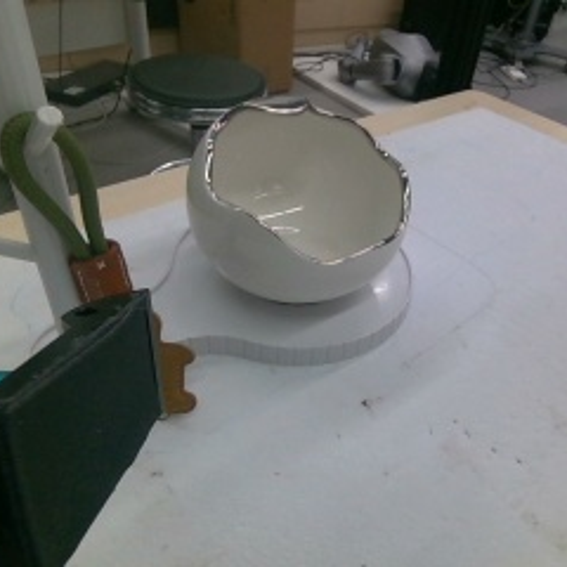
object width the eggshell-shaped bowl	13.1 cm
the eggshell-shaped bowl distance from lens	35.0 cm
